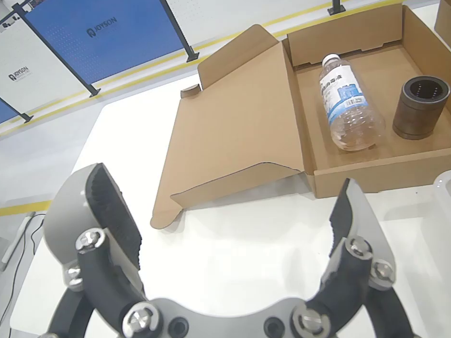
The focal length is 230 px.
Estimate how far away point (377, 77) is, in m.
0.388
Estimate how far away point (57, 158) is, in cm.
242.3
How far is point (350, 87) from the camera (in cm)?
31.3
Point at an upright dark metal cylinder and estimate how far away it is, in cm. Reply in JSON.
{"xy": [420, 106], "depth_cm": 26.3}
